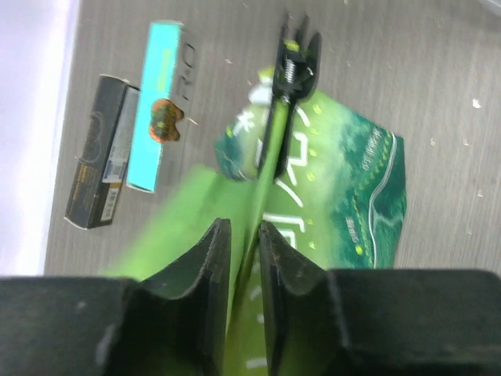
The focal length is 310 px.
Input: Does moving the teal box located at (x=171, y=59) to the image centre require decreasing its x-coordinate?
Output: no
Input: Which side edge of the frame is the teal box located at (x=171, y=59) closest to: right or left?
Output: left
